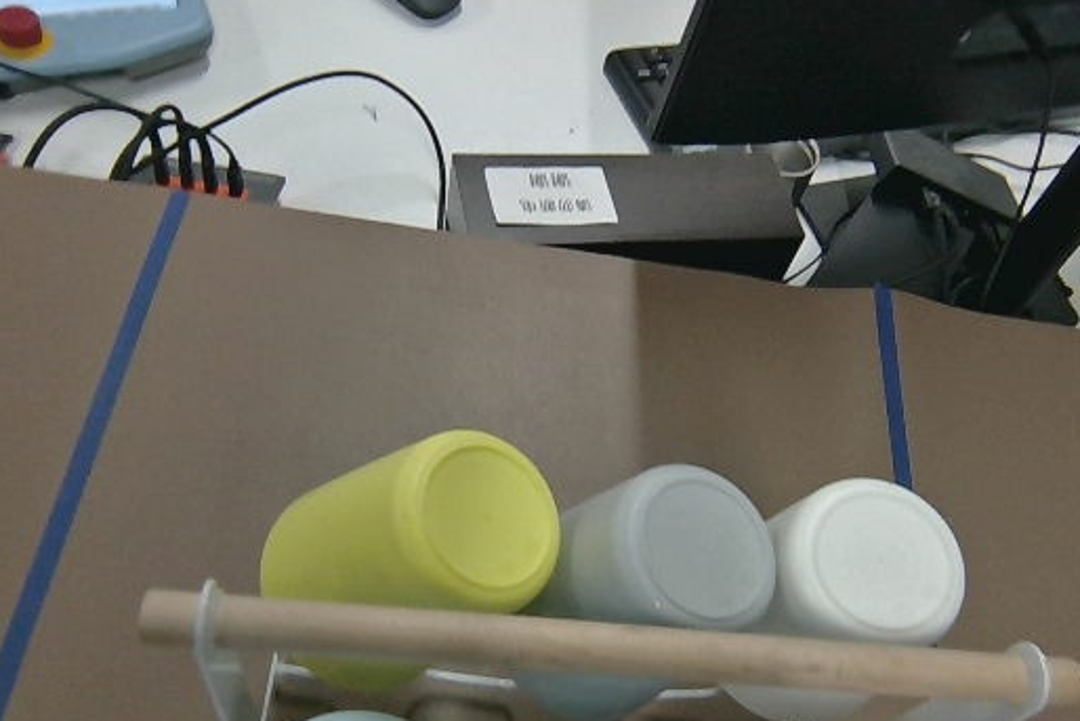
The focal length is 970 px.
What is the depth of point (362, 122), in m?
0.714
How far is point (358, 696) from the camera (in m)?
0.400
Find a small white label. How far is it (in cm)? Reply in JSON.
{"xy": [530, 194], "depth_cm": 61.4}
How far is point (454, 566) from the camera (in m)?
0.272
